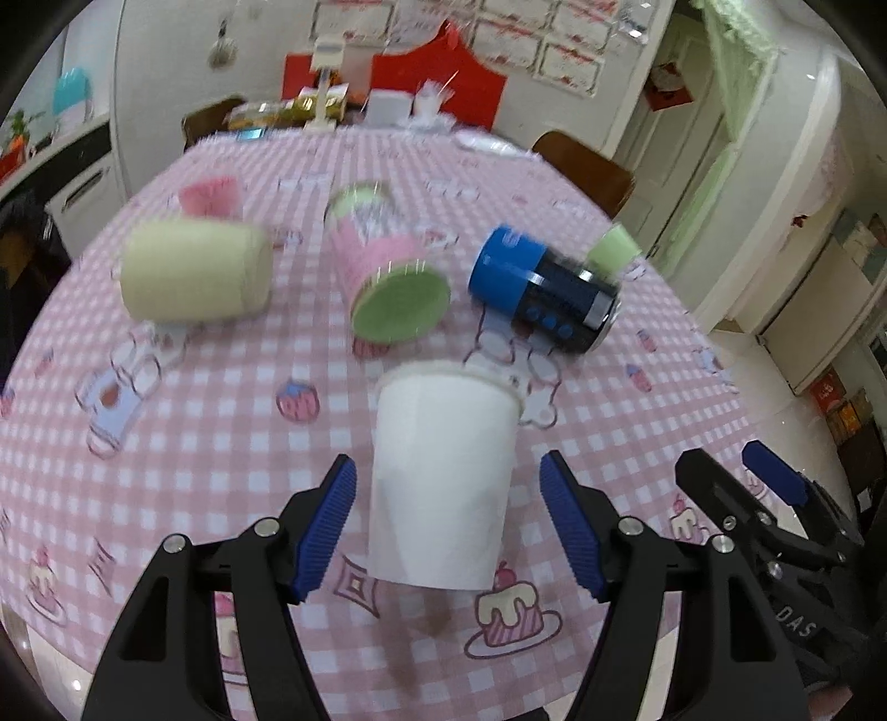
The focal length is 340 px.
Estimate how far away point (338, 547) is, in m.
0.147
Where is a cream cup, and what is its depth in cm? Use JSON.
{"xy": [194, 278], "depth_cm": 16.7}
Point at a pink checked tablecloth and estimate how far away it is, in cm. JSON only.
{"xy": [222, 444], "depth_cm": 16.2}
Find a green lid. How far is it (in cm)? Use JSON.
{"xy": [394, 283], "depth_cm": 19.0}
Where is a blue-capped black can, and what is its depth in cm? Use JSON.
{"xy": [549, 289], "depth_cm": 23.4}
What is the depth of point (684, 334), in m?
0.352
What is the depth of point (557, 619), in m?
0.141
